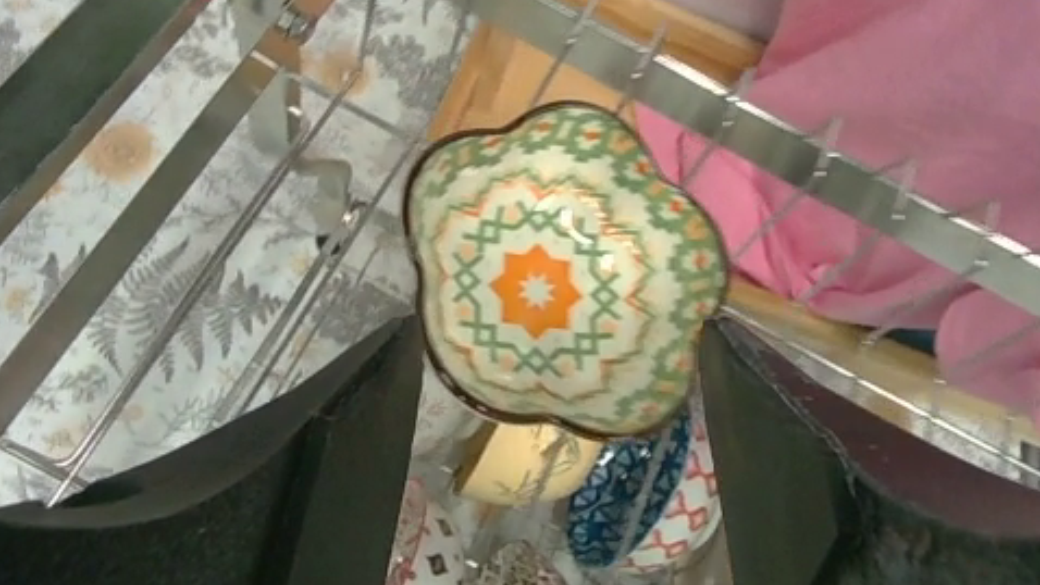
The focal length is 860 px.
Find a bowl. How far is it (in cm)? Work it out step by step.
Location: (516, 464)
Edge pixels: (462, 465), (592, 465)
Span in pixels = 592 - 462 = 130 px
True span ≈ 7.3 cm
Distance = focal length · true span / span in pixels = 860 · 7.3 / 130 = 48.3 cm
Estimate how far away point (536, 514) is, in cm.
49.8
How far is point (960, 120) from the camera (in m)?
0.47
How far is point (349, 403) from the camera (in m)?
0.10
